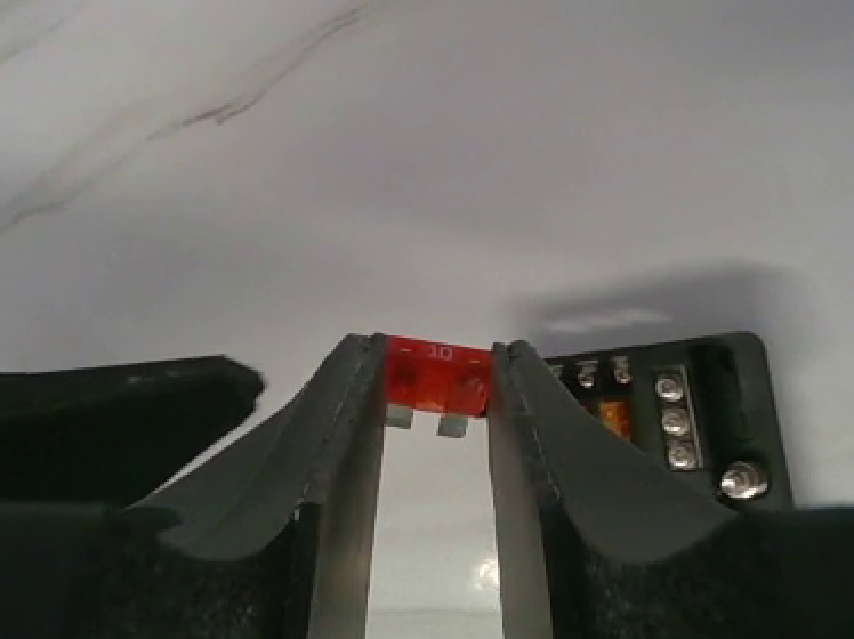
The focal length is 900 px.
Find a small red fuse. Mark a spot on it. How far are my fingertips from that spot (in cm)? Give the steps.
Where the fingertips would meet: at (420, 358), depth: about 14.9 cm
Small red fuse: at (437, 354), depth: about 14.9 cm
Ahead = object depth - fingertip depth = 14.9 - 14.9 = 0.0 cm
Right of the fingertips: about 0.3 cm
Down from the fingertips: about -0.1 cm
Straight-line distance = sqrt(ahead^2 + right^2 + down^2) = sqrt(0.0^2 + 0.3^2 + (-0.1)^2) = 0.3 cm
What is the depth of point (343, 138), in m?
0.37
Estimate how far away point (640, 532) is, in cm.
7.1
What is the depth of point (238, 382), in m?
0.17
